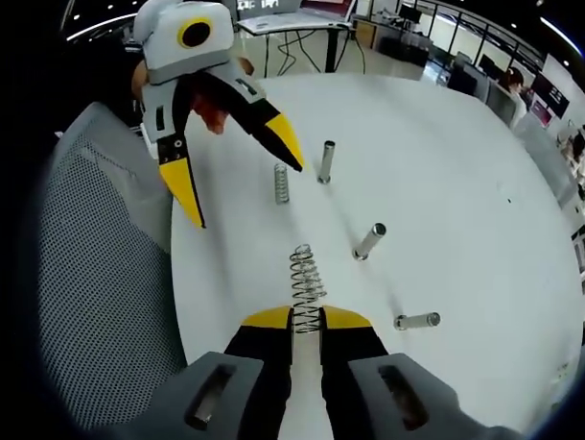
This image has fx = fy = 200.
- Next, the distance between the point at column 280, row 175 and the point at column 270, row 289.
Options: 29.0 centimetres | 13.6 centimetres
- 13.6 centimetres
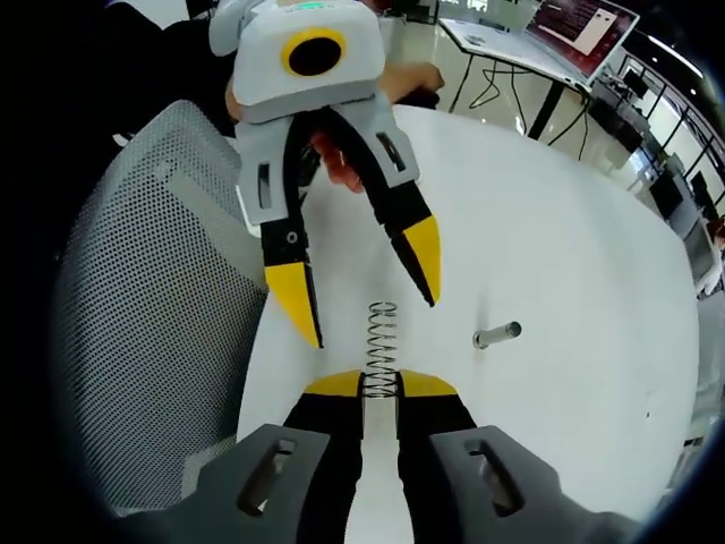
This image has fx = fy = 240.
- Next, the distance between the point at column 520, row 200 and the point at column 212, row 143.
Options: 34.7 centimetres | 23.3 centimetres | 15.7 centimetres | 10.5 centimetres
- 34.7 centimetres
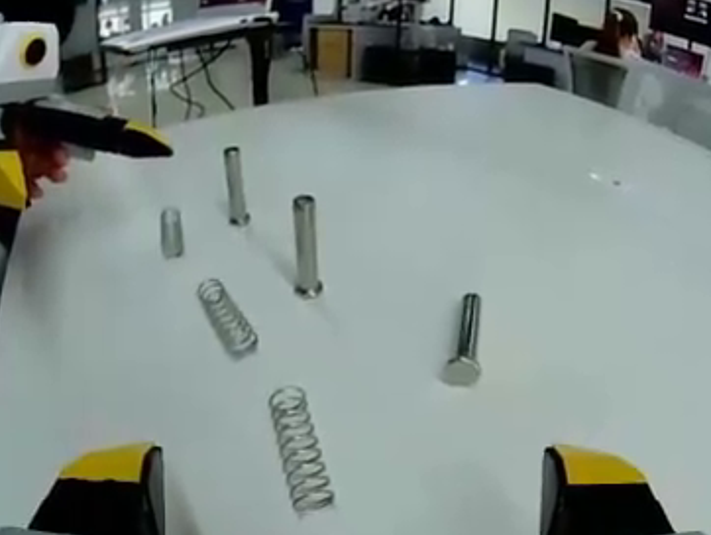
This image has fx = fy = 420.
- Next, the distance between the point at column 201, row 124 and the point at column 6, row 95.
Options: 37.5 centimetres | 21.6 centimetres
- 37.5 centimetres
